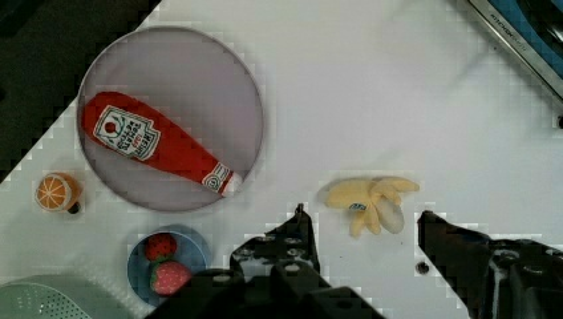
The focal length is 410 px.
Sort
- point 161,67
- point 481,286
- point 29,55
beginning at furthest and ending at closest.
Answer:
point 29,55, point 161,67, point 481,286

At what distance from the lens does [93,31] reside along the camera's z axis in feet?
4.333

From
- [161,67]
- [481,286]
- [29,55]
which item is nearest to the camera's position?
[481,286]

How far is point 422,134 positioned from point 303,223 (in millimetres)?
486

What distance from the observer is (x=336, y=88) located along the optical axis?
590 millimetres

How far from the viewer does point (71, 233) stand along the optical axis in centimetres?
57.8

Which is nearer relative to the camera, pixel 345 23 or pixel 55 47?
pixel 345 23

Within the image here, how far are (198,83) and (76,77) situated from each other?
94.0 cm

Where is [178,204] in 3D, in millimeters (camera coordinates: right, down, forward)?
(-153, 67, 569)

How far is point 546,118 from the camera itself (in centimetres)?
59.2

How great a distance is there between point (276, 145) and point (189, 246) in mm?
185

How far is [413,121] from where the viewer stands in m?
0.593

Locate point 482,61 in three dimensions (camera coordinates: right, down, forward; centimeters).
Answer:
(27.8, -13.5, 59.3)

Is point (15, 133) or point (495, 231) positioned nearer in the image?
point (495, 231)

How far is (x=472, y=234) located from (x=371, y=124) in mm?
459

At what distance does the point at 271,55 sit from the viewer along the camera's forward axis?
0.590 metres

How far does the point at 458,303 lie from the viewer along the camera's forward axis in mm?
585

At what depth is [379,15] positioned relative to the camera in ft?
1.944

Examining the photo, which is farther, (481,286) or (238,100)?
(238,100)

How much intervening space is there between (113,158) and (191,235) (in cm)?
14.8

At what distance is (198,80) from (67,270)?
1.061ft

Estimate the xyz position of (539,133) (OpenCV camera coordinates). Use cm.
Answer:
(36.0, -3.1, 59.2)

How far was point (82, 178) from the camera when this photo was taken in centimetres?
57.9
